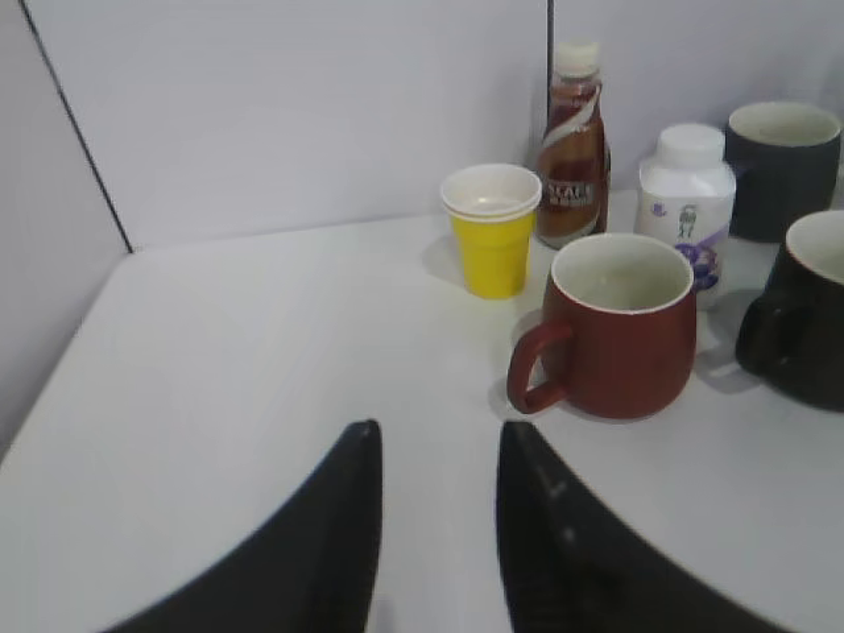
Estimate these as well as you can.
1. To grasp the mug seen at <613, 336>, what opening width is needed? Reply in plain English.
I'd say 3.3 in.
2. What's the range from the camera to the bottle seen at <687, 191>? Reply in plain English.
16.2 in or so.
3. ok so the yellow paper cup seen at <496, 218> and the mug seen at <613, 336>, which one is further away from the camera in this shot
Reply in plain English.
The farther one is the yellow paper cup.
